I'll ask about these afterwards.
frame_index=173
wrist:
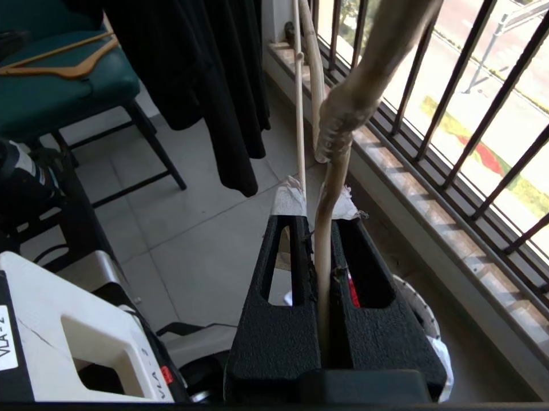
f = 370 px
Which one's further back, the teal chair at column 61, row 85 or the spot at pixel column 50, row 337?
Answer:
the teal chair at column 61, row 85
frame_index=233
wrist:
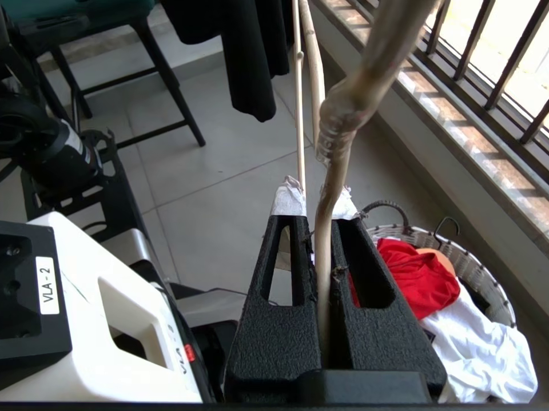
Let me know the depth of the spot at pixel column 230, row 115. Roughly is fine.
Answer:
approx. 148 centimetres
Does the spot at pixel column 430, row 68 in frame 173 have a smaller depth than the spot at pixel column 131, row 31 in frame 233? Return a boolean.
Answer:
true
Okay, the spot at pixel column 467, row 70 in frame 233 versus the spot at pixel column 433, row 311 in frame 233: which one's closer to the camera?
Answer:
the spot at pixel column 433, row 311 in frame 233
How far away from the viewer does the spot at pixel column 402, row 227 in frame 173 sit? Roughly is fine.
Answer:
approx. 129 centimetres
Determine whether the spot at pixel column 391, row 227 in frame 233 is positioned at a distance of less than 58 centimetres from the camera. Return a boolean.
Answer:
false
